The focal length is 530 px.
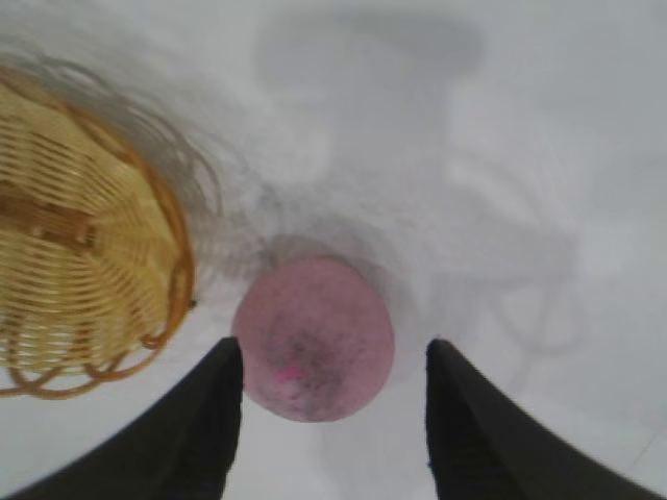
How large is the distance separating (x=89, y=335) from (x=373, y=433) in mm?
128

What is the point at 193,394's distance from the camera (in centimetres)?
9.3

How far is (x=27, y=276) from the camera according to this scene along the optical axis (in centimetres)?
21.2

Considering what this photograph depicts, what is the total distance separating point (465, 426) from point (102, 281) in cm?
17.0

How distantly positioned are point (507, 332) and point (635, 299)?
0.166ft

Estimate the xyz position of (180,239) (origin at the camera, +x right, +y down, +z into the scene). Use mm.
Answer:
(-54, 0, 185)

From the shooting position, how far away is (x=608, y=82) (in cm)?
19.9

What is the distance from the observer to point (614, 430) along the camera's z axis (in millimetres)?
228

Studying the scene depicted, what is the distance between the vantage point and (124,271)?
21.5 centimetres

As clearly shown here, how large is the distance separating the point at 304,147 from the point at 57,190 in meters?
0.098

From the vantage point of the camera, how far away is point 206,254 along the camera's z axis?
0.224 metres

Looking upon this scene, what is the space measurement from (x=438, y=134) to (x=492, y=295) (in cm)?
6.9

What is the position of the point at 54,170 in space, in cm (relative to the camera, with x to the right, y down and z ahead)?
(-10.9, -2.7, 20.9)

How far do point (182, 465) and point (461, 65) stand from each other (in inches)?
6.87

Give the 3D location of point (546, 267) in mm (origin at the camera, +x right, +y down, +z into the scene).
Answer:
(84, 11, 214)

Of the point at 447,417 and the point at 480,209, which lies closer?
the point at 447,417

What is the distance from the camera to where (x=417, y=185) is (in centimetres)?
21.2

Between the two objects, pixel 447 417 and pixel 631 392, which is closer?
pixel 447 417

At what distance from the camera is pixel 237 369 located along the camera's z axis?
114mm

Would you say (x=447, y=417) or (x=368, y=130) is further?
(x=368, y=130)

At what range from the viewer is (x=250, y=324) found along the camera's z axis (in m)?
0.191
